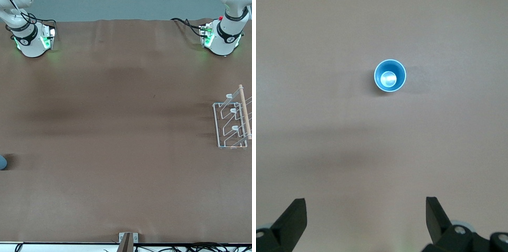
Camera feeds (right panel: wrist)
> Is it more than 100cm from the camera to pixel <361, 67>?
no
